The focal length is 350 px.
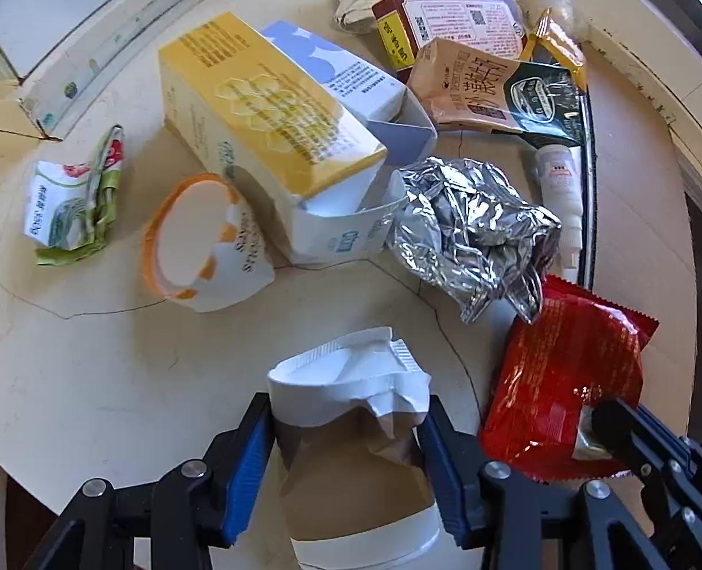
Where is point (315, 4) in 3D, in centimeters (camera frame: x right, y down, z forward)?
(-2.9, -23.2, 22.6)

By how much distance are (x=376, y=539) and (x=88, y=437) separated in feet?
0.443

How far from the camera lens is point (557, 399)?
0.131m

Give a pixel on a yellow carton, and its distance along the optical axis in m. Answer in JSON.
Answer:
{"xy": [266, 113], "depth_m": 0.120}

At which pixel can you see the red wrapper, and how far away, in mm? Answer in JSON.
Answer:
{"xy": [570, 382], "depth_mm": 130}

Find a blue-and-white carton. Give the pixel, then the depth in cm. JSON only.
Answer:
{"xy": [323, 73], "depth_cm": 15.1}

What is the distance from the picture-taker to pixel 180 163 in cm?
16.4

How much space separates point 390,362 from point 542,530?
68mm

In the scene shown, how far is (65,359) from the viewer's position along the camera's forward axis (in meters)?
0.128

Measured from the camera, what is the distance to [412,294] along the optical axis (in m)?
0.165

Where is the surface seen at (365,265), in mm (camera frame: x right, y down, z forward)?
(6, -9, 165)

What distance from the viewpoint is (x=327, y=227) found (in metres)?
0.127

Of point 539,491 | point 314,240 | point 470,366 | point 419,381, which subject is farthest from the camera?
point 470,366

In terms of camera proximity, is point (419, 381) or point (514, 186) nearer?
point (419, 381)

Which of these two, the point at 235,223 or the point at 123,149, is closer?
the point at 235,223

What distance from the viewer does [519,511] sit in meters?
0.059

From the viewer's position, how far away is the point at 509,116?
0.170 metres

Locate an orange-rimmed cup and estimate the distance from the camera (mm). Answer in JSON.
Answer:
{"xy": [197, 245], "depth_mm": 118}

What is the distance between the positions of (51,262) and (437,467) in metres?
0.192

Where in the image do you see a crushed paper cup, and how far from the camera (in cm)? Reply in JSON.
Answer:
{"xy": [352, 451], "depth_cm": 9.4}

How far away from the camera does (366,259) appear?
0.165 metres

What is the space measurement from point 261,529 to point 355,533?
62 millimetres
